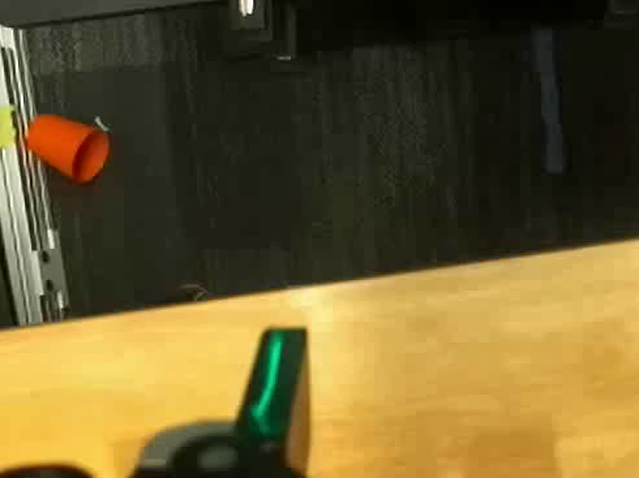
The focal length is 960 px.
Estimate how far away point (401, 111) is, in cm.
133.1
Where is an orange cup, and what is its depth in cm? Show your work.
Location: (68, 147)
Edges: (24, 140), (108, 158)
Size in the image = sqrt((108 - 24)^2 + (158 - 140)^2) = 86 px
Physical size ≈ 10.9 cm
Depth = focal length * physical size / size in the image = 960 * 10.9 / 86 = 121.7 cm
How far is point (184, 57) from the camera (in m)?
1.343
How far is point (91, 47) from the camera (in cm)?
134.8
